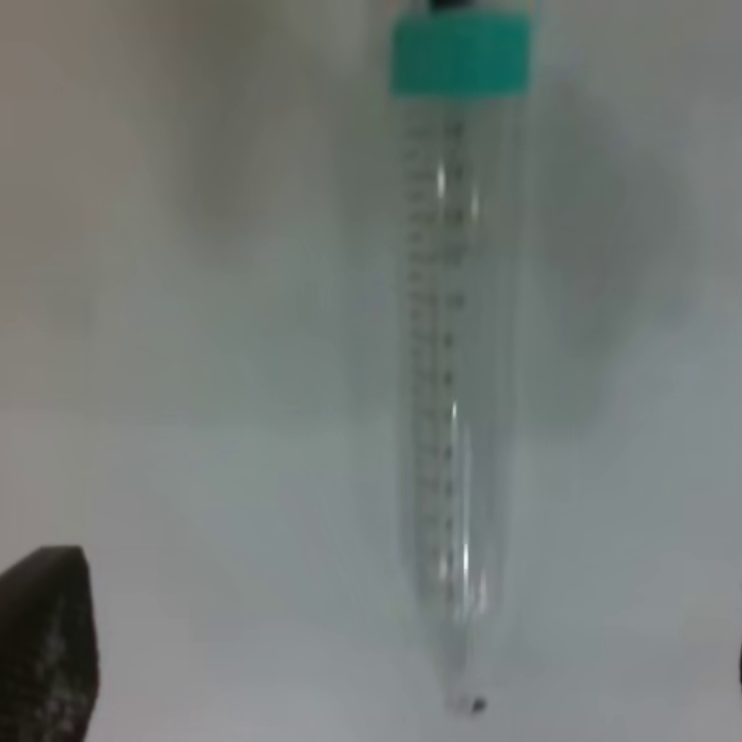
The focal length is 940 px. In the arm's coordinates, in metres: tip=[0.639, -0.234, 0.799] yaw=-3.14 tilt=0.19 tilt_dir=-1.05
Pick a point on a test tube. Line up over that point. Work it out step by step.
Test tube: pixel (456, 387)
Where the gripper would land: (421, 466)
Gap right in the picture: about 0.006 m
Gap up in the picture: about 0.015 m
Picture right, in the arm's axes = (cos(yaw), sin(yaw)) = (cos(-3.14), sin(-3.14)) = (-1.000, -0.002)
Picture up, in the arm's axes = (-sin(yaw), cos(yaw)) = (0.002, -1.000)
Move = gap right * picture right + gap up * picture up = 0.006 * (-1.000, -0.002) + 0.015 * (0.002, -1.000) = (-0.006, -0.015) m
Target = tip + move = (0.639, -0.234) + (-0.006, -0.015) = (0.633, -0.249) m
Length of the move = sqrt((-0.006)^2 + (-0.015)^2) = 0.016 m
Lined up before moving (within 0.02 m)? 0.016 < 0.02, so yes
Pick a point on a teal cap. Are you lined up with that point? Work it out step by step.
Teal cap: pixel (461, 54)
Where the gripper would land: (421, 466)
Gap right in the picture: about 0.005 m
Gap up in the picture: about 0.071 m
Picture right, in the arm's axes = (cos(yaw), sin(yaw)) = (cos(-3.14), sin(-3.14)) = (-1.000, -0.002)
Picture up, in the arm's axes = (-sin(yaw), cos(yaw)) = (0.002, -1.000)
Move = gap right * picture right + gap up * picture up = 0.005 * (-1.000, -0.002) + 0.071 * (0.002, -1.000) = (-0.005, -0.071) m
Target = tip + move = (0.639, -0.234) + (-0.005, -0.071) = (0.634, -0.305) m
Length of the move = sqrt((-0.005)^2 + (-0.071)^2) = 0.071 m
Lined up (within 0.02 m)? 0.071 >= 0.02, so no
